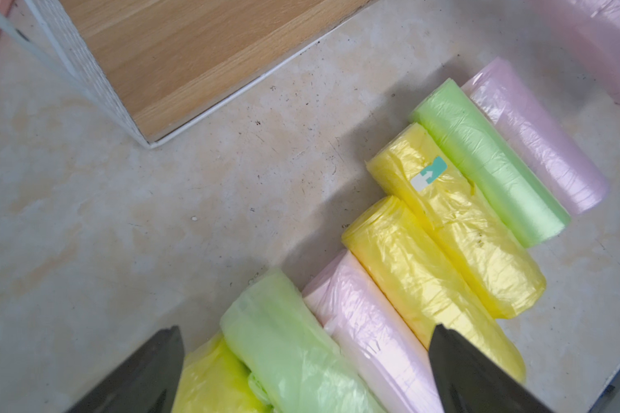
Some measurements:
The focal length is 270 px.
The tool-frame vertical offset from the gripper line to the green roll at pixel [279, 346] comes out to 2 inches down.
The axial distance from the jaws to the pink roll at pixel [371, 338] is 2 inches.
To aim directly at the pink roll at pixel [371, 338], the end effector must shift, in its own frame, down.
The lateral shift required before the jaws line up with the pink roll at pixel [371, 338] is 2 inches right.
